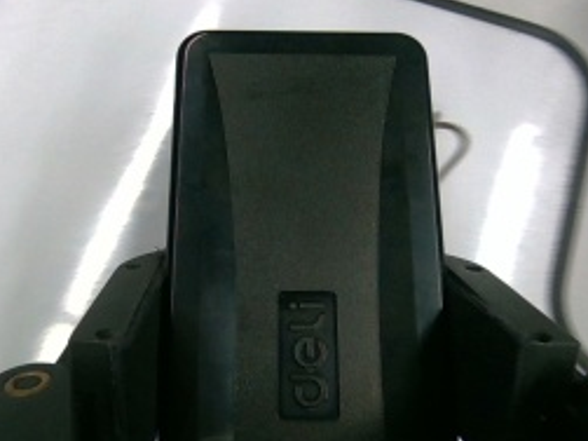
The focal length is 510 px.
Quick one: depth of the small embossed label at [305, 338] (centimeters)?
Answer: 7.7
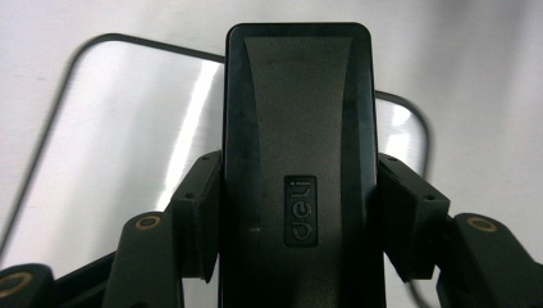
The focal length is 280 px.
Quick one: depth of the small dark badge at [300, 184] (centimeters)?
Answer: 7.7
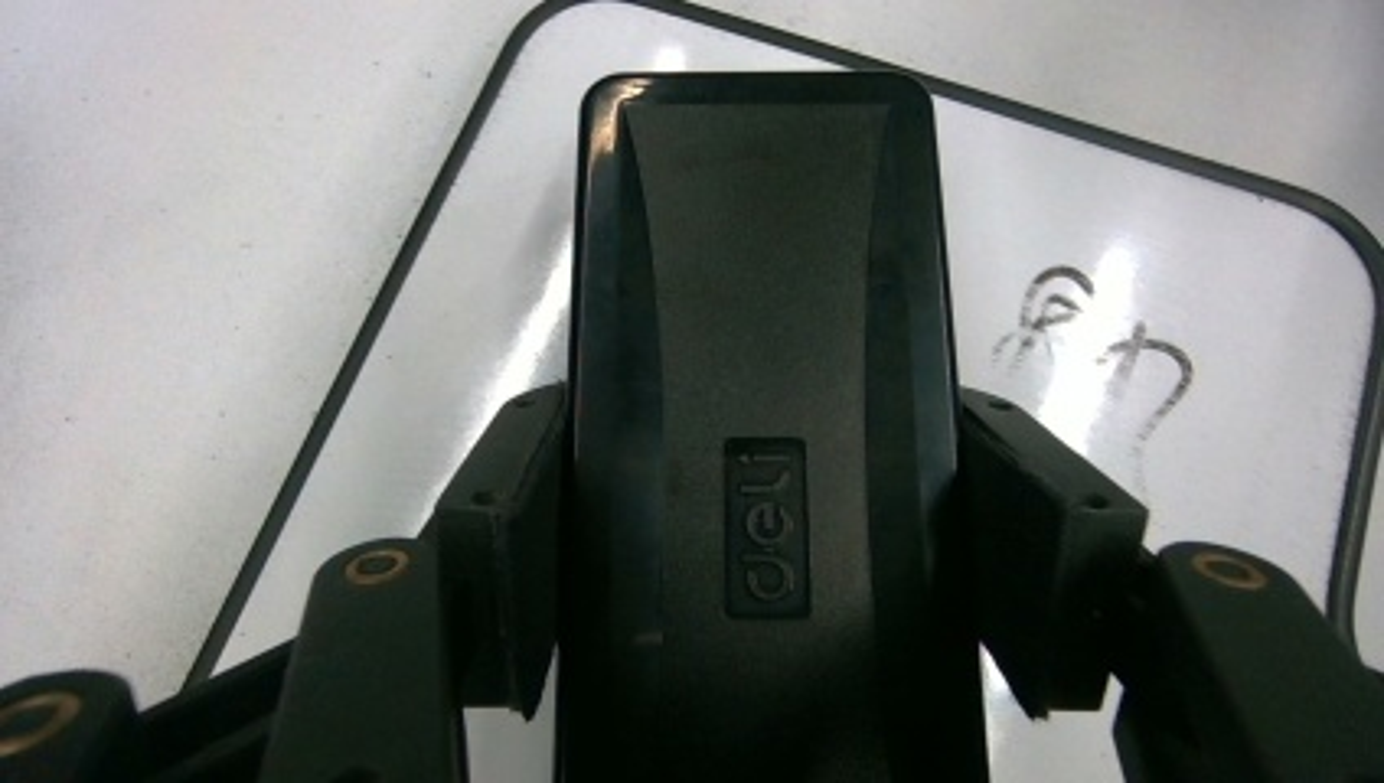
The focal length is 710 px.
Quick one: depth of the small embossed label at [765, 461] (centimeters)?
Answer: 7.8
